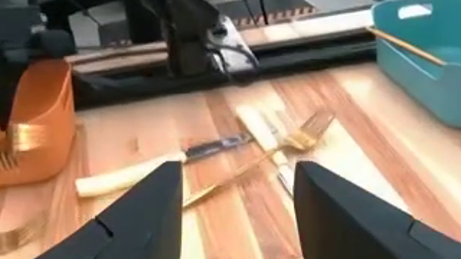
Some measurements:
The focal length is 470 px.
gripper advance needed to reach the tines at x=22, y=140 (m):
0.29
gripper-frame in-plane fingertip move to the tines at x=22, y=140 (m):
0.17 left; 0.13 down
